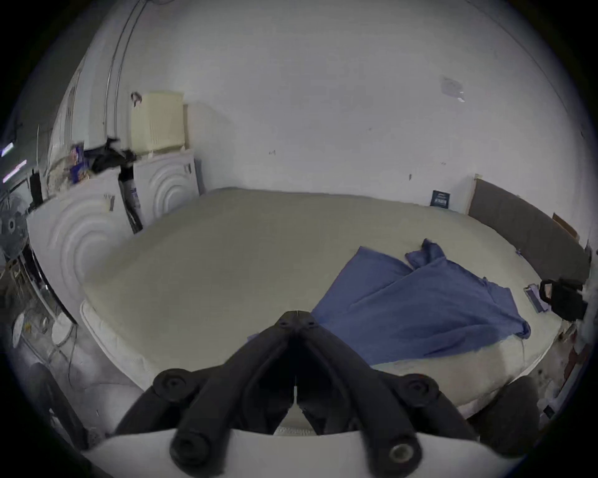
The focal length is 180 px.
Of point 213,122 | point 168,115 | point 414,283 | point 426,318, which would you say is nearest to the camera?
point 426,318

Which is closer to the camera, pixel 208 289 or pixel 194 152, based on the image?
pixel 208 289

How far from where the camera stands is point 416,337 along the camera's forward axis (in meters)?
0.26

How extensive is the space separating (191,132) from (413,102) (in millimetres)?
1690

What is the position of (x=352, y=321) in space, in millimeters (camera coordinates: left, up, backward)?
(-105, -163, -319)

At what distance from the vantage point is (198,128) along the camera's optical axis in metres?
1.08

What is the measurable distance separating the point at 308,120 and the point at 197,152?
917mm

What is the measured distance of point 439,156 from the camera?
0.91 metres

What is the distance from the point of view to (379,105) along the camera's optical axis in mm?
848

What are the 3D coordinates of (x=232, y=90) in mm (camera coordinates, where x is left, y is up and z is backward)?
(481, 1082, -915)

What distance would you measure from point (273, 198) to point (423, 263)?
84.9 centimetres

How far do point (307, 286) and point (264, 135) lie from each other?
1088 mm

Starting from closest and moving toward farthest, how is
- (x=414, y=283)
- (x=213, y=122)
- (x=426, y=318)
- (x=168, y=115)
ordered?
(x=426, y=318) → (x=414, y=283) → (x=168, y=115) → (x=213, y=122)

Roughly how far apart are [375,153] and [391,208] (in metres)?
0.40

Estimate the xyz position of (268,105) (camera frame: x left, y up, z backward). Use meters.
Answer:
(0.212, 0.907, -0.961)

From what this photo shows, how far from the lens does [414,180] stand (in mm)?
1042

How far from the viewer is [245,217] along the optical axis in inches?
29.79

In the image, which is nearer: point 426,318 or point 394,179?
point 426,318

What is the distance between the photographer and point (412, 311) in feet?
1.04

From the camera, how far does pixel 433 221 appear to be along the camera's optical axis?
79.5cm

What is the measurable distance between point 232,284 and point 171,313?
0.561ft

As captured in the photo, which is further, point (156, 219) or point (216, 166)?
point (216, 166)

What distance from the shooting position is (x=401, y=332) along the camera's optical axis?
0.28 metres
